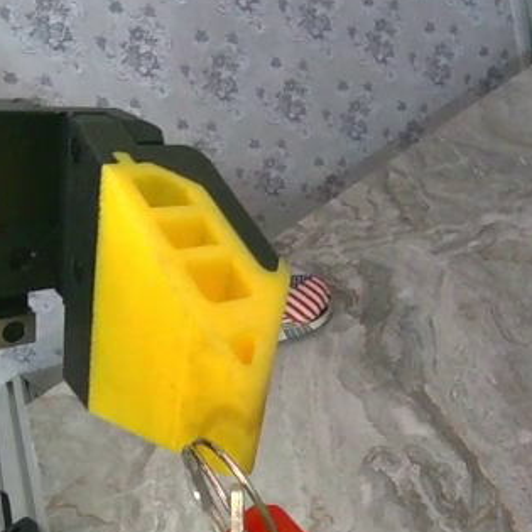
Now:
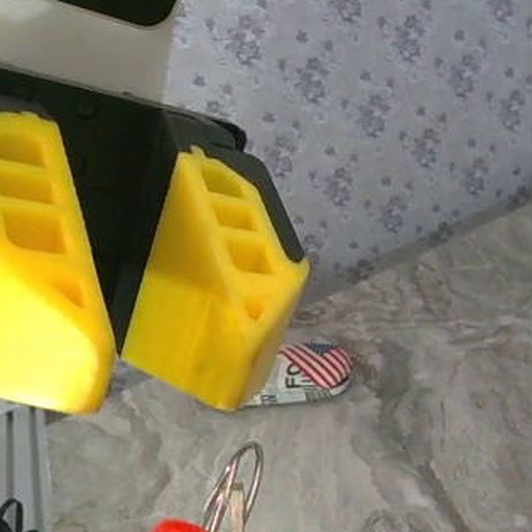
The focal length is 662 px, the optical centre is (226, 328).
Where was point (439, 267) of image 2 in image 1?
[412, 171]
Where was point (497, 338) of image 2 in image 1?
[481, 240]
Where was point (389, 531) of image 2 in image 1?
[389, 467]
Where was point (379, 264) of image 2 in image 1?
[348, 178]
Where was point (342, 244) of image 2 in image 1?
[305, 162]
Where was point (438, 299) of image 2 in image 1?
[414, 207]
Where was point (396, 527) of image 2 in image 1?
[395, 462]
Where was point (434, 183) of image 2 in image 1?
[395, 79]
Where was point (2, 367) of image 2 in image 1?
moved
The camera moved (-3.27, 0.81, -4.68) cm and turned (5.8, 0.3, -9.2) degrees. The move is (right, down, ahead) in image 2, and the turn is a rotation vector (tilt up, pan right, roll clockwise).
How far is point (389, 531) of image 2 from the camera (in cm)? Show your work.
Same point in image 1: (389, 467)
Lens distortion: small
With the camera's turn undone = (389, 467) rotated by (-5.8, -0.3, 9.2) degrees = (360, 563)
Disparity in y = 563 - 531 = 32 px
Pixels from centre = 563 - 328 = 235 px
Depth = (focal length * move down - pixels from centre * move ahead) / disparity = (662 * 0.81 - 235 * (-4.68)) / 32 = (536.22 - (-1099.8)) / 32 = 1636.02 / 32 = 51.1 cm
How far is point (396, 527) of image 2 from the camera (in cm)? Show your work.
Same point in image 1: (395, 462)
Lens distortion: small
With the camera's turn undone = (395, 462) rotated by (-5.8, -0.3, 9.2) degrees = (366, 559)
Disparity in y = 559 - 527 = 32 px
Pixels from centre = 559 - 328 = 231 px
Depth = (focal length * move down - pixels from centre * move ahead) / disparity = (662 * 0.81 - 231 * (-4.68)) / 32 = (536.22 - (-1081.08)) / 32 = 1617.3 / 32 = 50.5 cm
